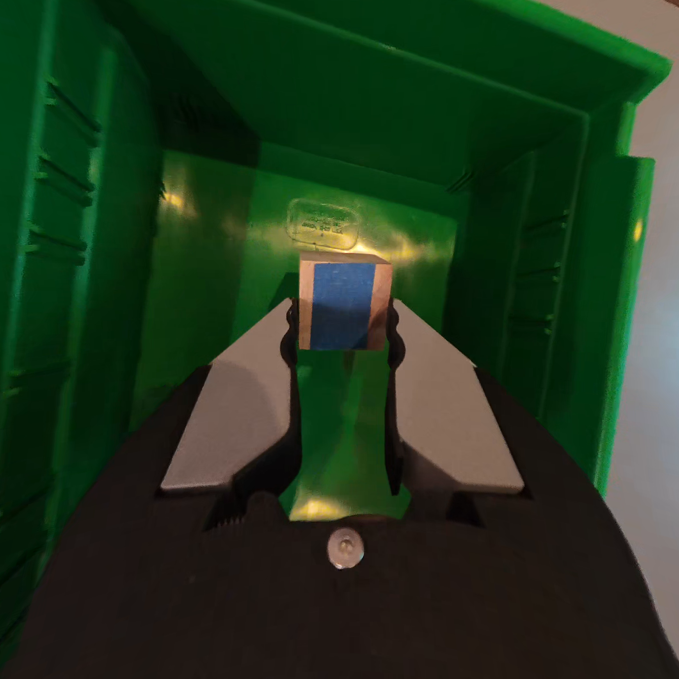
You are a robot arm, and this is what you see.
**How far off is the point at (400, 105) from whoever took this picture in metres?**
~0.141 m

**Is the point at (146, 329) at a shallower depth than the green bin at (374, 119)? Yes or no?**
no

**The wooden cube at (344, 301) to the green bin at (374, 119), how far in metres?**
~0.095 m

**Say the depth of the wooden cube at (344, 301). [metres]**
~0.133 m

**What's the camera depth reading for the point at (626, 258) in metres?**
~0.112 m

**Depth check: is the point at (222, 221) in front of the point at (562, 427) from the camera's point of view? Yes or no?**
no

